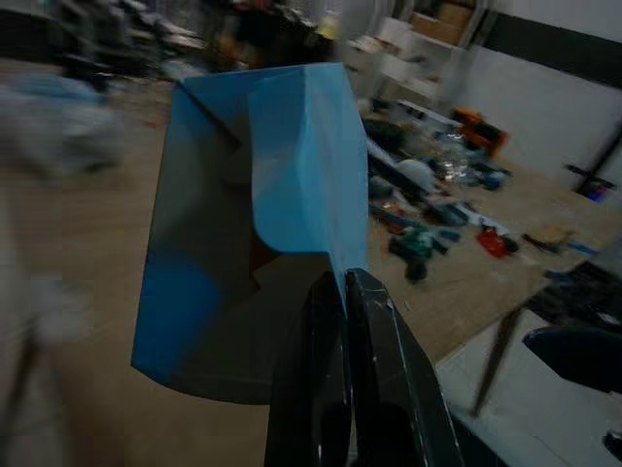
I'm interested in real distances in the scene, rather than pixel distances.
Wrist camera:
<question>How far is the point at <192, 449> away from the point at <214, 283>? Tell me briefly.</question>
<answer>It comes to 13.1 cm.</answer>
<question>Determine whether the point at <307, 127> is located at a distance greater than 20 cm from the camera. Return a boolean.</question>
<answer>false</answer>
<question>Which has the larger distance to the camera, the point at <414, 215> or the point at <192, 449>? Tell me briefly.</question>
<answer>Farther: the point at <414, 215></answer>
<question>Distance of the point at <214, 283> from camera < 5.1 cm? Return a boolean.</question>
<answer>false</answer>
<question>Range to the point at <63, 298>? Tell me briefly.</question>
<answer>25.3 cm from the camera.</answer>
<question>How far from the camera would you say the point at <77, 271> is? Tell me briefly.</question>
<answer>It's about 27.5 cm away.</answer>
<question>Guess how far the point at <106, 394> is from the lens. Tell me briefly.</question>
<answer>It's about 21.1 cm away.</answer>
<question>how far the point at <77, 271> from the point at <307, 127>
Tell me briefly.</question>
<answer>Just about 24.0 cm.</answer>
